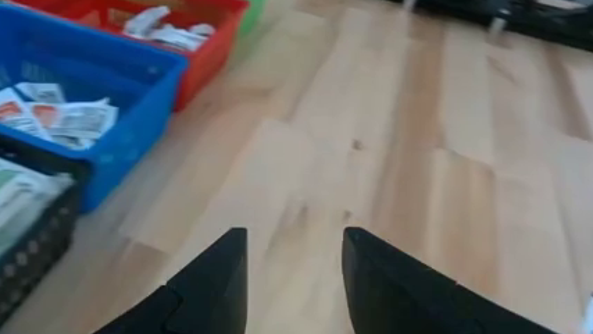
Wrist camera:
### Relative to my gripper, is the blue bin at (9,45) on the left or the right? Reply in plain English.
The blue bin at (9,45)? left.

### would 4.6 inches of forward travel leave the gripper short of the blue bin at (9,45)
True or false?
true

### How far above or below the gripper's pointing line does the blue bin at (9,45) sit in the in-hand camera (inches)? Reply in plain English.
Just 1.3 inches up.

